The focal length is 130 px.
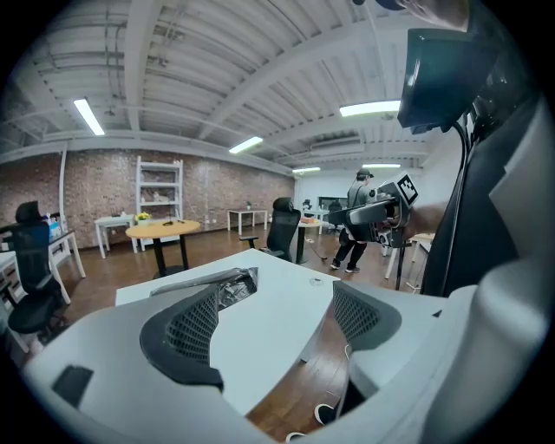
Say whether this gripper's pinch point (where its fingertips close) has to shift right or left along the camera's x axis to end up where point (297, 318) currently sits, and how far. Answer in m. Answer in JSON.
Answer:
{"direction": "right", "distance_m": 0.063}

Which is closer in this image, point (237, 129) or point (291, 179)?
point (237, 129)

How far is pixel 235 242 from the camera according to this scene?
3309 mm

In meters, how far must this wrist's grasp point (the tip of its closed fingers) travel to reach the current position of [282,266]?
0.62

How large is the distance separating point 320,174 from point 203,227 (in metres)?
5.53

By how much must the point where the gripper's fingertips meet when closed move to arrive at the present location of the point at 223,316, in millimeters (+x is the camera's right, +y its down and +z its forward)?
(-173, 261, 235)

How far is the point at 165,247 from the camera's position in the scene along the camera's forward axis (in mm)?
2468

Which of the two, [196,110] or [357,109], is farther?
[196,110]

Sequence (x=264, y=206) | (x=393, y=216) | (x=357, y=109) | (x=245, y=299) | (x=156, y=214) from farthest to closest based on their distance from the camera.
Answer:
(x=264, y=206), (x=156, y=214), (x=357, y=109), (x=245, y=299), (x=393, y=216)

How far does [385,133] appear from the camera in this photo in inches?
100.39

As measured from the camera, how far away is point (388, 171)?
166.57 inches

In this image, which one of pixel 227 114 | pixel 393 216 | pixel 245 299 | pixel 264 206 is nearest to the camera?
pixel 393 216

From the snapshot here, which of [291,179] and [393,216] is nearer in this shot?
[393,216]

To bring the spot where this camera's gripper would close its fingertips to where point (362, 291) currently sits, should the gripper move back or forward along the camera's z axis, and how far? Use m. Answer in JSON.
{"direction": "back", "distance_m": 0.053}

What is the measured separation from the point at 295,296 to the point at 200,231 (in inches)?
159.58

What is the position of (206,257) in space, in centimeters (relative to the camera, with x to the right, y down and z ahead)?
(-133.4, 74.7, 234.2)

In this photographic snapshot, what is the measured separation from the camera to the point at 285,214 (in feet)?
4.86

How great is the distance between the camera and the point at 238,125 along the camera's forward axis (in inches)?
111.30

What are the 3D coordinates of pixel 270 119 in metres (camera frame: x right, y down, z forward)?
(-0.093, -2.355, 2.640)

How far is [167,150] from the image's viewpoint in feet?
8.60

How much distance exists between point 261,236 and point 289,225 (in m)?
2.71

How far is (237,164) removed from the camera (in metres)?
4.47

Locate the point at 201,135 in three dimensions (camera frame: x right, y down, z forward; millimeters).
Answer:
(-1876, -2140, 2759)

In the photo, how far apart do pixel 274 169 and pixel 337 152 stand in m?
2.91

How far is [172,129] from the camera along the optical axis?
8.346 ft

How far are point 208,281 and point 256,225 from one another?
5.10 meters

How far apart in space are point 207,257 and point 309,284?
237.5 cm
